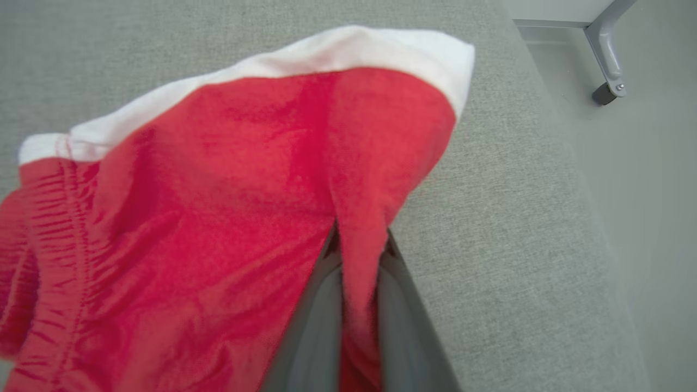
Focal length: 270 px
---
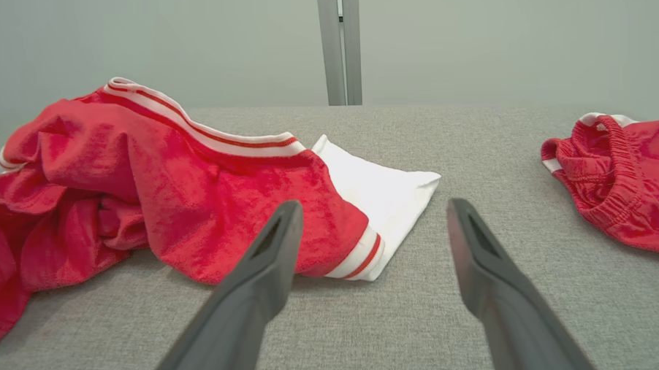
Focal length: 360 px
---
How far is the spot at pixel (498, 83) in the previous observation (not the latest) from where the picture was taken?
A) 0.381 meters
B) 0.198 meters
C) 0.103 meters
B
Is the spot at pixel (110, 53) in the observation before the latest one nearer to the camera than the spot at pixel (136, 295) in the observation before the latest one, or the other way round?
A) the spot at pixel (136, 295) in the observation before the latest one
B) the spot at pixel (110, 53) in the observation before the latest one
A
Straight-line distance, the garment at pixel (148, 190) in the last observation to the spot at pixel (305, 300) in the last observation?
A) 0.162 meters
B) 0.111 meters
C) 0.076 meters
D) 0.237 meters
B
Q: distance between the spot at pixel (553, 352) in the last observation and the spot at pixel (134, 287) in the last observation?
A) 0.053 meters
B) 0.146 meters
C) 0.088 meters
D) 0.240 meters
D
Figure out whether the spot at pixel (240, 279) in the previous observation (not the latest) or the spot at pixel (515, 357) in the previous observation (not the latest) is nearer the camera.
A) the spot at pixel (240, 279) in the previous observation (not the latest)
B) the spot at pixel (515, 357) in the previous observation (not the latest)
A
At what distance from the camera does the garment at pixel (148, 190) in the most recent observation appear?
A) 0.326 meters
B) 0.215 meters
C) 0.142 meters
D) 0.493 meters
B
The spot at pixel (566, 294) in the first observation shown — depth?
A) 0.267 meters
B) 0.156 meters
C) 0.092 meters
B
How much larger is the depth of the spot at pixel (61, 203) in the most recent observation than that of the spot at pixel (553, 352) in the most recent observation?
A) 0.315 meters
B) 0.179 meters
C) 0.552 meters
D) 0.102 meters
B
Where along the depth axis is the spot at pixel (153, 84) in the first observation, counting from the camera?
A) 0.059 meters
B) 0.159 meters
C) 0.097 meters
B
